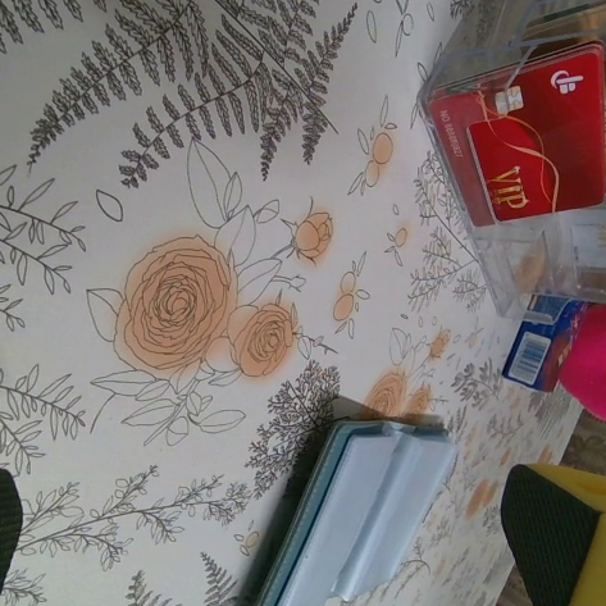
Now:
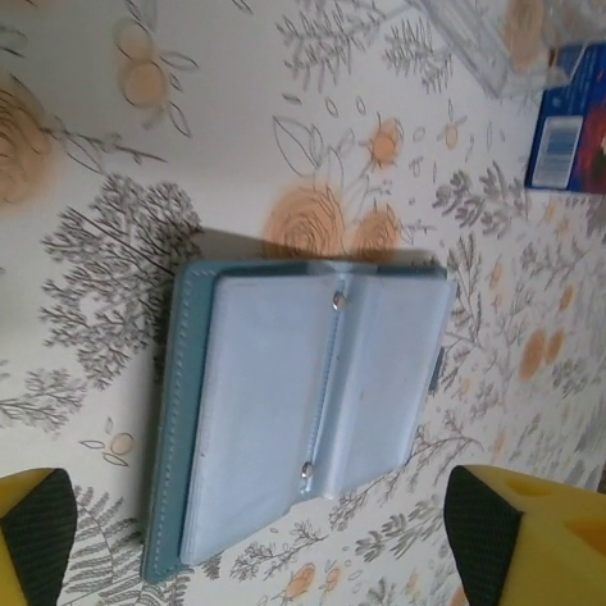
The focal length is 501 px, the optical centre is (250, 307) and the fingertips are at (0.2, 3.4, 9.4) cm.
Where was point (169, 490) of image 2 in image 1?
[279, 579]
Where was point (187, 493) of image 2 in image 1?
[286, 583]
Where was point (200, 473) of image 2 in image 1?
[300, 570]
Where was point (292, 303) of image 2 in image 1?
[376, 454]
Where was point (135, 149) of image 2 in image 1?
[327, 345]
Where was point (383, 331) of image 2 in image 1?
[411, 476]
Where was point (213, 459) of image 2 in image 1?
[309, 561]
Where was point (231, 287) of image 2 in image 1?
[355, 443]
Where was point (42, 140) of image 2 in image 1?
[291, 339]
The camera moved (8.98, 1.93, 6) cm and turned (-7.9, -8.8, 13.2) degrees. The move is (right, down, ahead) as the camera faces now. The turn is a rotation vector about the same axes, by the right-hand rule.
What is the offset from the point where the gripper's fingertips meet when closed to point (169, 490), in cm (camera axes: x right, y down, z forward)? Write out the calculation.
Match in image 1: (279, 579)
Lens distortion: small
Corrected for the turn = (279, 579) rotated by (7.9, 8.8, -13.2) degrees = (405, 480)
Shift in x = 405 − 169 = 236 px
Pixels from centre = 405 − 250 = 155 px
Depth = (focal length × move right − pixels from centre × move ahead) ÷ shift = (501 × 8.98 − 155 × 6) ÷ 236 = (4498.98 − 930) ÷ 236 = 3568.98 ÷ 236 = 15.1 cm
Right of the camera = (x − centre x) × depth ÷ focal length = (169 − 250) × 15.1 ÷ 501 = -2.4 cm
Down from the camera = (y − centre y) × depth ÷ focal length = (490 − 307) × 15.1 ÷ 501 = 5.5 cm
Offset = (right, down, depth) − fingertips = (-2.4, 5.5, 15.1) − (0.2, 3.4, 9.4) = (-2.6, 2.1, 5.7) cm
Between the fingers? no
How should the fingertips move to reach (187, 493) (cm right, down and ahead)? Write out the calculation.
Match in image 1: (286, 583)
Lens distortion: small
Corrected for the turn = (286, 583) rotated by (7.9, 8.8, -13.2) degrees = (413, 483)
Shift in x = 413 − 187 = 226 px
Pixels from centre = 413 − 250 = 163 px
Depth = (focal length × move right − pixels from centre × move ahead) ÷ shift = (501 × 8.98 − 163 × 6) ÷ 226 = (4498.98 − 978) ÷ 226 = 3520.98 ÷ 226 = 15.6 cm
Right of the camera = (x − centre x) × depth ÷ focal length = (187 − 250) × 15.6 ÷ 501 = -2.0 cm
Down from the camera = (y − centre y) × depth ÷ focal length = (493 − 307) × 15.6 ÷ 501 = 5.8 cm
Offset = (right, down, depth) − fingertips = (-2.0, 5.8, 15.6) − (0.2, 3.4, 9.4) = (-2.2, 2.4, 6.2) cm
Between the fingers? no
